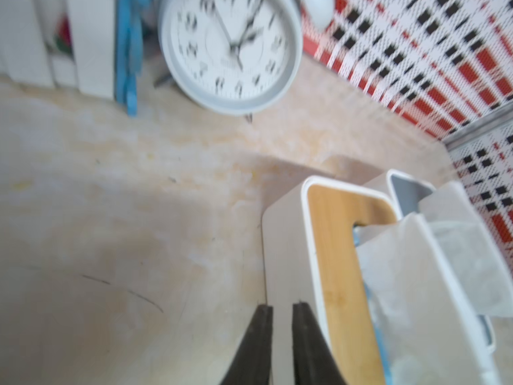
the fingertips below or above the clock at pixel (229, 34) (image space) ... Below.
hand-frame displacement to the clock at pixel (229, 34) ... Left: 4 cm; up: 11 cm; forward: 13 cm.
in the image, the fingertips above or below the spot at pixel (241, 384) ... Above.
